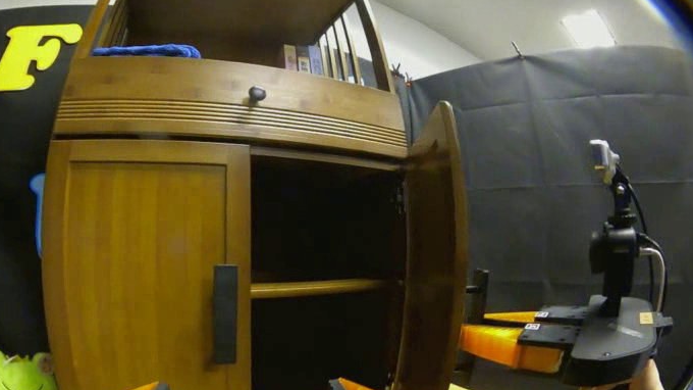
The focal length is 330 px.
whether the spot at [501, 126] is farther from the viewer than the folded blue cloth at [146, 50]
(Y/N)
Y
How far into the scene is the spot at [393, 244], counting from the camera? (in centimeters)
It's 58.4cm away.
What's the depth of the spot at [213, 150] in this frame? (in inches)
Close to 16.2in.
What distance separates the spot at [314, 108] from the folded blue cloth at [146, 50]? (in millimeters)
Close to 308mm.
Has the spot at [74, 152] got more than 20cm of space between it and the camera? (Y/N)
Y
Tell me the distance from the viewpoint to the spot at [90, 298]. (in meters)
Around 0.285m.
